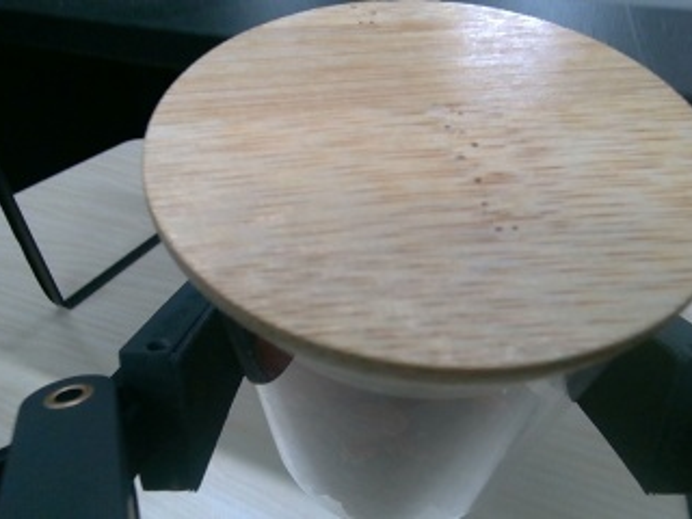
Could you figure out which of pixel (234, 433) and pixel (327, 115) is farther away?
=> Pixel (234, 433).
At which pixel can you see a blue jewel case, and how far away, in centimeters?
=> Not in frame.
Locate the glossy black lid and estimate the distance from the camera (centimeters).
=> Not in this picture.
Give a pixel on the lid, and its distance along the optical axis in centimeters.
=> (435, 180), 6.1 cm
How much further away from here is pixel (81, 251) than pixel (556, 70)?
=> 40.9 cm.
